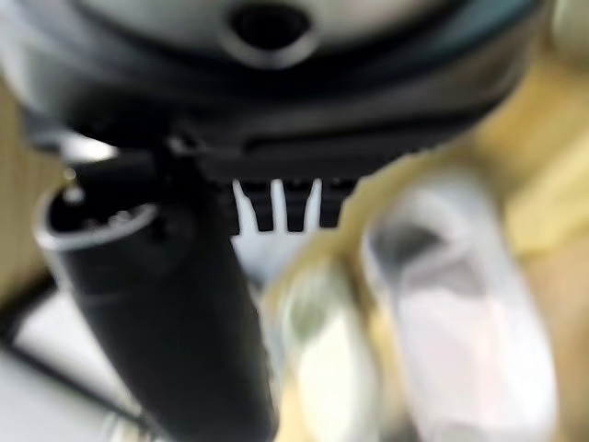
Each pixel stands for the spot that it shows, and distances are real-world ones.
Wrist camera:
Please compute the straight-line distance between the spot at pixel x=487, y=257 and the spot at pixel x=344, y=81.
0.174 m.
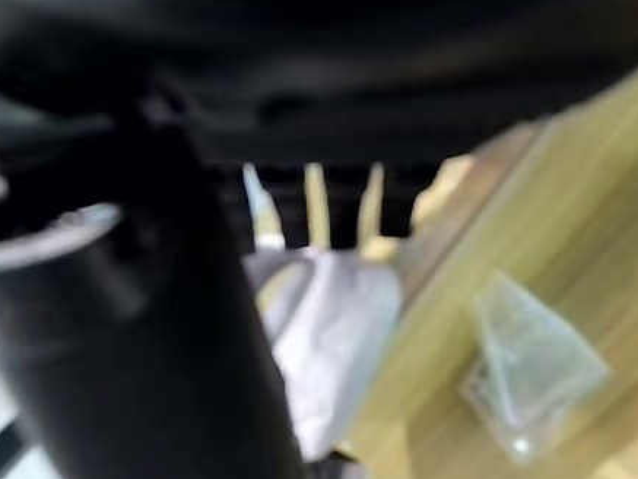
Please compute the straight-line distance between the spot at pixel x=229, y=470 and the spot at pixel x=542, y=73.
0.068 m.
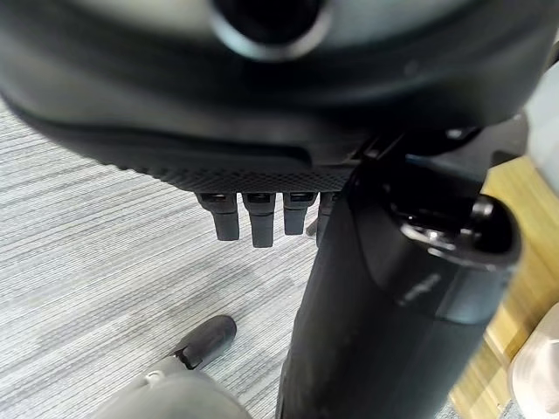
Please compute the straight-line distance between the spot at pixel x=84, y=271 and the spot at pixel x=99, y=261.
0.031 m.
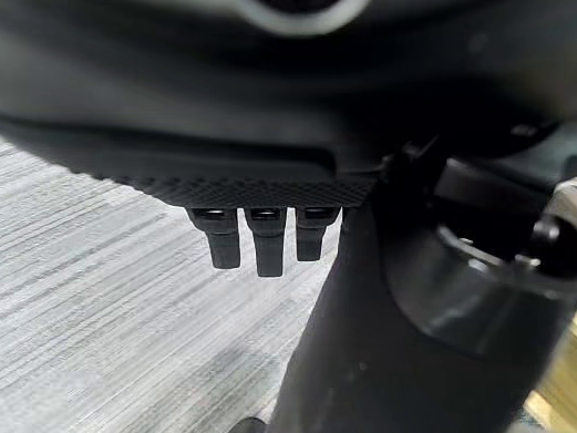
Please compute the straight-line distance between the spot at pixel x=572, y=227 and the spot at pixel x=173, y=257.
0.635 m.
